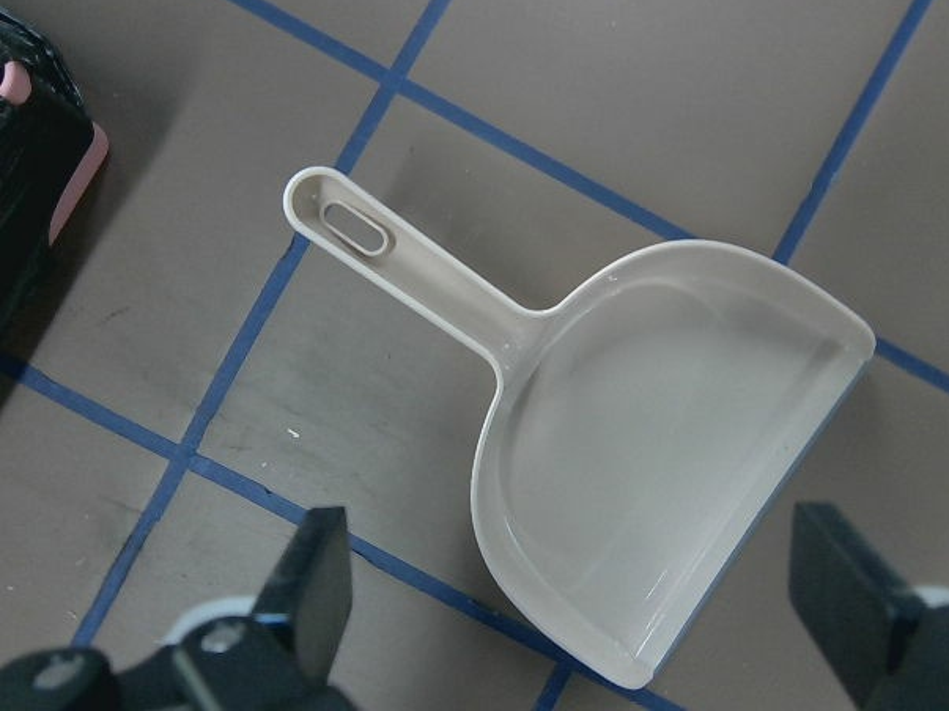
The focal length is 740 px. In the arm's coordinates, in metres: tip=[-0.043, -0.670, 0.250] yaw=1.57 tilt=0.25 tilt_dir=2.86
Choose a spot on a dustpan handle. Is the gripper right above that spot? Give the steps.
Dustpan handle: at (406, 263)
Where the gripper would land: (517, 417)
Error right in the picture ≈ -0.053 m
Error up in the picture ≈ 0.078 m
Picture right, in the arm's axes = (cos(yaw), sin(yaw)) = (cos(1.57), sin(1.57)) = (0.001, 1.000)
Picture up, in the arm's axes = (-sin(yaw), cos(yaw)) = (-1.000, 0.001)
Move = error right · picture right + error up · picture up = -0.053 · (0.001, 1.000) + 0.078 · (-1.000, 0.001) = (-0.078, -0.053) m
Target = tip + move = (-0.043, -0.670) + (-0.078, -0.053) = (-0.121, -0.723) m
Distance to move = √((-0.078)² + (-0.053)²) = 0.094 m
Lined up (within 0.02 m)? 0.094 ≥ 0.02, so no
